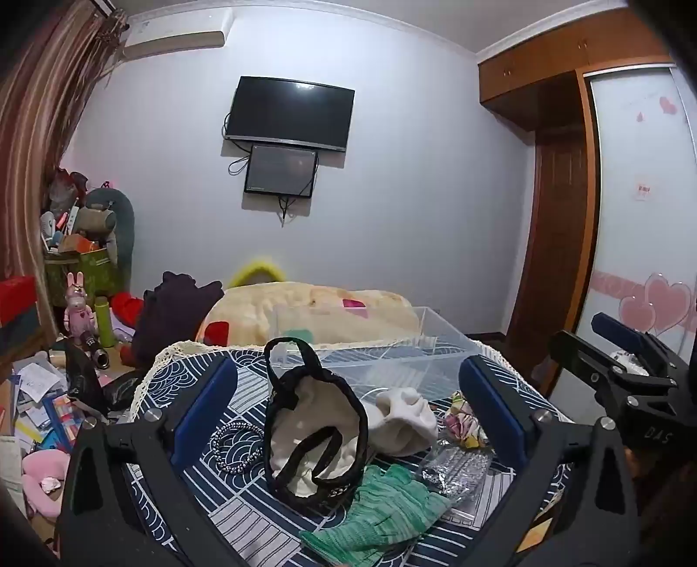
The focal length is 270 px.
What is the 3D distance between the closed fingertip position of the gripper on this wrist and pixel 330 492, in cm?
12.4

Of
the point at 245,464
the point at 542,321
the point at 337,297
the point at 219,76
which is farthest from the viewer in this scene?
the point at 542,321

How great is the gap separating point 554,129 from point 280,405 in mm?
2680

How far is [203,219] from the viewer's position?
4.587ft

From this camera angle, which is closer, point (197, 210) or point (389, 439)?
point (389, 439)

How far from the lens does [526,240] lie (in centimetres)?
200.8

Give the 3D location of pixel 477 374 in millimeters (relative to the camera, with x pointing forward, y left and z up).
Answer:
(94, -52, -37)

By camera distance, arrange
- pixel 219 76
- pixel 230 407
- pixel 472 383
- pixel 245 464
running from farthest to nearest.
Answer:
pixel 219 76, pixel 230 407, pixel 245 464, pixel 472 383

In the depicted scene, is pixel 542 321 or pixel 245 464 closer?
pixel 245 464

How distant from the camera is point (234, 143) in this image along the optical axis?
1.33 m

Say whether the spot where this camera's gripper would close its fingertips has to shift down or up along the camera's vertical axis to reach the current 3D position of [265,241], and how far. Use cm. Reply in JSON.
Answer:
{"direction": "up", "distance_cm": 27.5}

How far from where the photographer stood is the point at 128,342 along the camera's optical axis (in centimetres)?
65.6

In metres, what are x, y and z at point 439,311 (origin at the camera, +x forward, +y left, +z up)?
(1.998, -0.705, -0.230)

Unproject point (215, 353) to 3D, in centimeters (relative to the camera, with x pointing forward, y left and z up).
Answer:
(36.6, 20.5, -10.9)

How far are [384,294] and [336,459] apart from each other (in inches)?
34.77

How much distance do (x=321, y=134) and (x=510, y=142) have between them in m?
1.67

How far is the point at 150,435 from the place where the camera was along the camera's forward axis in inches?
2.02

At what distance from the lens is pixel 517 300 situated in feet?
6.84

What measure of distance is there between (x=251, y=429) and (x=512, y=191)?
2.44m

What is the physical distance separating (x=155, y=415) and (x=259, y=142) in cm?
158.9

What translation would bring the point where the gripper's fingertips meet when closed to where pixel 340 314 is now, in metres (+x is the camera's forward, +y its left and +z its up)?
(0.285, 0.014, -0.016)

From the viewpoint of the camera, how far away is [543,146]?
5.580ft

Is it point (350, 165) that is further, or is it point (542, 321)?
point (542, 321)

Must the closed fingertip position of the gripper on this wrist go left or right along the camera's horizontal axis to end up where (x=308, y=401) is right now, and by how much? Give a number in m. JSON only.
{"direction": "left", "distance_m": 0.032}

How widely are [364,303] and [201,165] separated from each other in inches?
49.66

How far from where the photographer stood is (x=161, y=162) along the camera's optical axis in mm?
1221

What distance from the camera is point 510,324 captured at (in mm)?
2147
